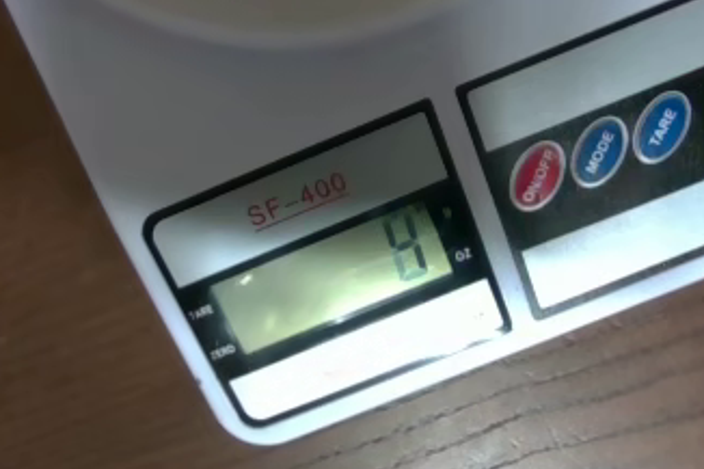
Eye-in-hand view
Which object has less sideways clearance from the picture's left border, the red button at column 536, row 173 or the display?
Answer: the display
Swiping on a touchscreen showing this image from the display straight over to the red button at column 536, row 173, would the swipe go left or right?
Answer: right
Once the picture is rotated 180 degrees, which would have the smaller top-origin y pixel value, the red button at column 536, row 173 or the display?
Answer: the display
